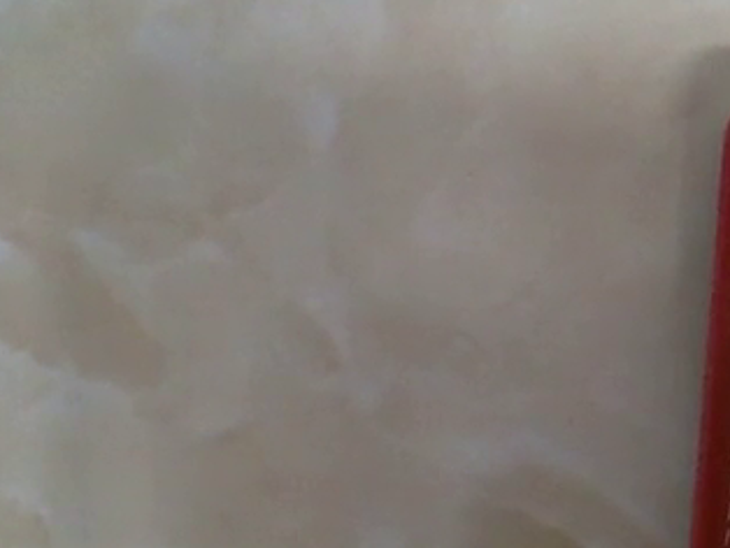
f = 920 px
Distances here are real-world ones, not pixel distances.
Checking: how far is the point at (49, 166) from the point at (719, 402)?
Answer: 3.4 in.
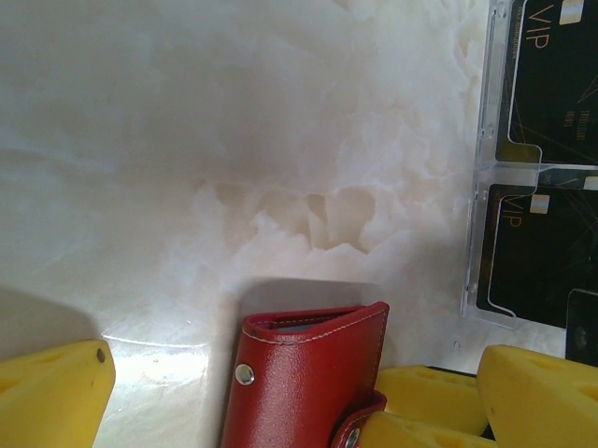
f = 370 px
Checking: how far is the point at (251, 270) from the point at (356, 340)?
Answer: 2.1 in.
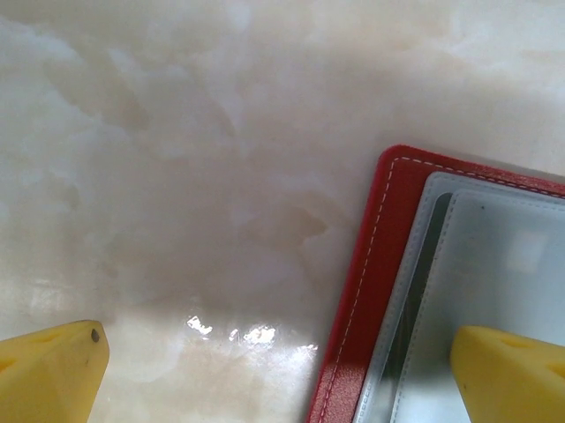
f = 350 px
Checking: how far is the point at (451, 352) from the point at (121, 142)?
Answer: 4.3 in.
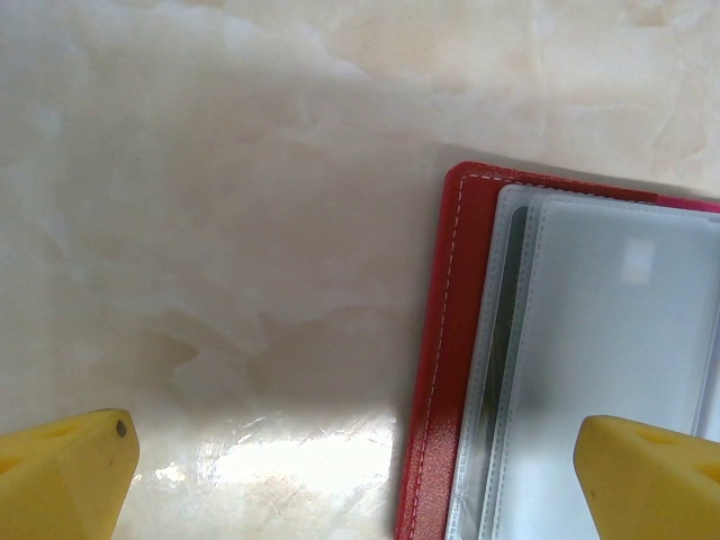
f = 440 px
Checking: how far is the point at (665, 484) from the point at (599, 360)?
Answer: 1.9 in.
